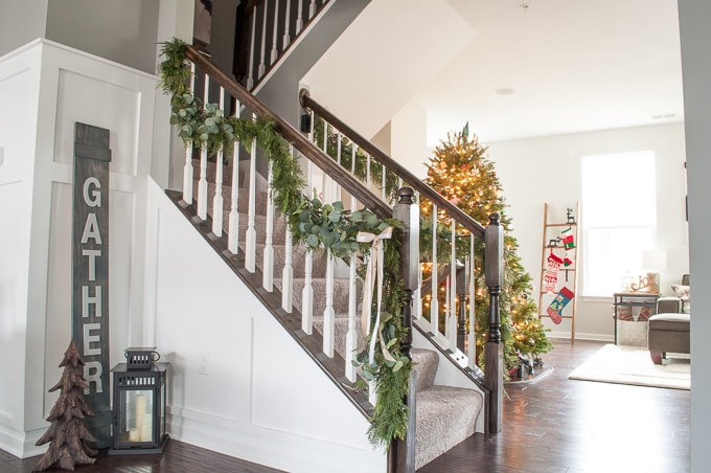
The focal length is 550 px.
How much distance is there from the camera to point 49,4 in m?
2.81

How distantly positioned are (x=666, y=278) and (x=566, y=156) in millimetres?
2330

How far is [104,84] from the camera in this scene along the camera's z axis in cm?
302

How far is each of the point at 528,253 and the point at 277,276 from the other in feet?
21.1

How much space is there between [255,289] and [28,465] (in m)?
1.31

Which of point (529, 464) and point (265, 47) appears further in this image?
point (265, 47)

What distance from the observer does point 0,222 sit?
2.94m

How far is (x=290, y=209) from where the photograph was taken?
8.18ft

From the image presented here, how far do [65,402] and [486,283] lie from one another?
233 centimetres

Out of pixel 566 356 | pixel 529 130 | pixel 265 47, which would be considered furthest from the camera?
pixel 529 130

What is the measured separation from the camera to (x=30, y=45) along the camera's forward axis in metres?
2.80

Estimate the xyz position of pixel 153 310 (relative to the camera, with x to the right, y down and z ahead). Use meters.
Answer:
(-1.16, 0.42, 3.14)

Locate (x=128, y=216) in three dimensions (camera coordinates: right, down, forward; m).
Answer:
(-1.31, -0.12, 3.14)

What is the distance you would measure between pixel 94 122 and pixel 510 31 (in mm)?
3722

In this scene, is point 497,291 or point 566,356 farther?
point 566,356

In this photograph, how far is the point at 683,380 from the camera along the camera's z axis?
4.87m

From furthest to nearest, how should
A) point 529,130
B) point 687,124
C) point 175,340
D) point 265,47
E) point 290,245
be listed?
point 529,130 > point 265,47 > point 175,340 > point 290,245 > point 687,124

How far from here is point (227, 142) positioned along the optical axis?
291 cm

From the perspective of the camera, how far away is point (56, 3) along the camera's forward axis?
2848 mm

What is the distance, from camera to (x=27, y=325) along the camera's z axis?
8.88 ft

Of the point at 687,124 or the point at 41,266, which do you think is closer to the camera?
the point at 687,124

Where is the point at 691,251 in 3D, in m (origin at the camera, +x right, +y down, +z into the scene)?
(1.11, 0.05, 1.80)

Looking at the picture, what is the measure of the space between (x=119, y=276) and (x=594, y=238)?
726 cm
